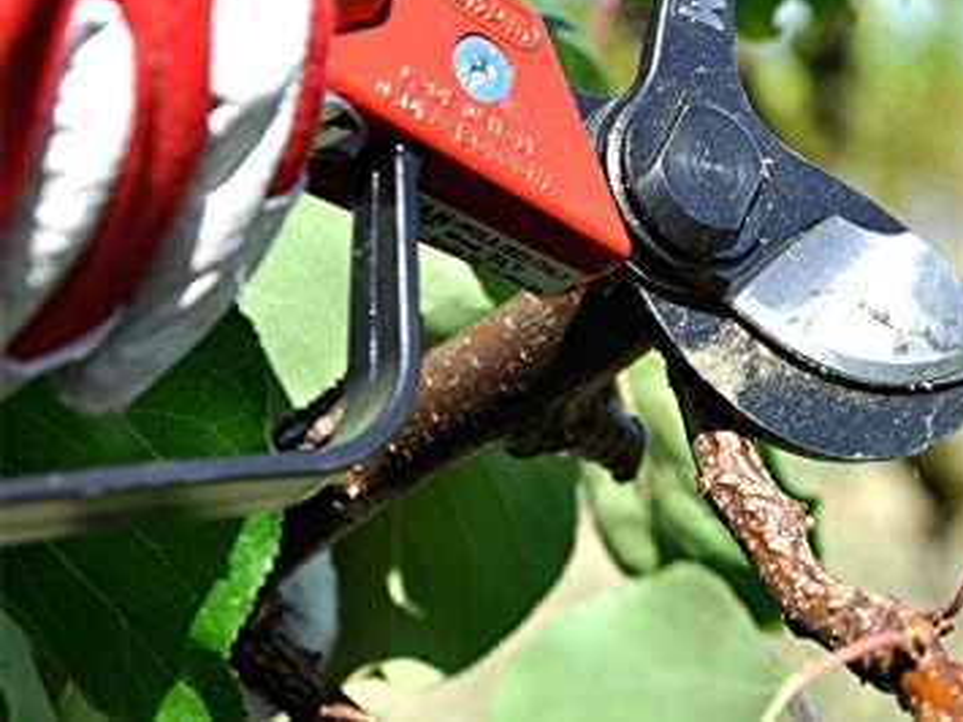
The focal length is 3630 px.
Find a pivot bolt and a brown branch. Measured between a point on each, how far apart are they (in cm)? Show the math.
Pivot bolt: pixel (698, 183), depth ≈ 54.9 cm
Brown branch: pixel (484, 403), depth ≈ 59.2 cm
Gap across the image ≈ 4.9 cm
Depth gap = 59.2 − 54.9 = 4.3 cm
Total distance = √(gap across the image² + depth gap²) = √(4.9² + 4.3²) = 6.5 cm
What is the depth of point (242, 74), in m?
0.46
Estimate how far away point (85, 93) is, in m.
0.45
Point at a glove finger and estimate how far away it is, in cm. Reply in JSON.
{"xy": [237, 118], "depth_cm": 46.2}
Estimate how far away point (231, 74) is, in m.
0.46
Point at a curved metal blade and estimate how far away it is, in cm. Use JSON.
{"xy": [872, 308], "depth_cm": 56.2}
